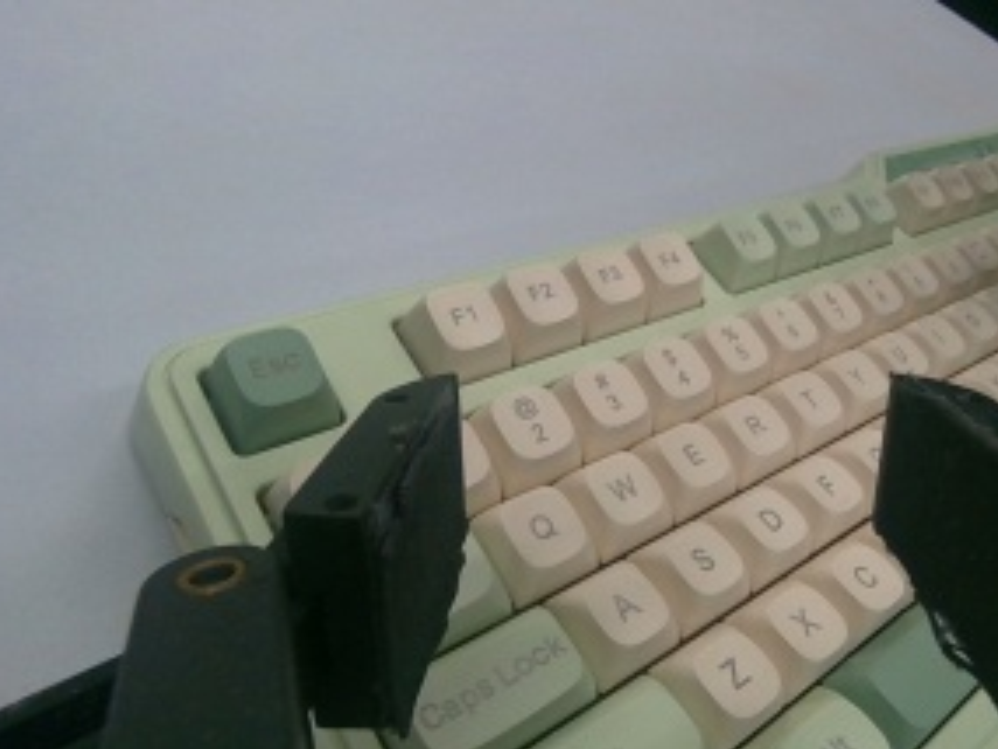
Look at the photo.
If you measured straight from the keyboard located at (691, 680) to the green Esc key located at (267, 390) with a ruler, what would you get? -> 8.5 cm
Teleop here, how wide is the green Esc key so I can set the jaws? -> 2.0 cm
What is the distance between the camera and the keyboard? -> 12.3 cm
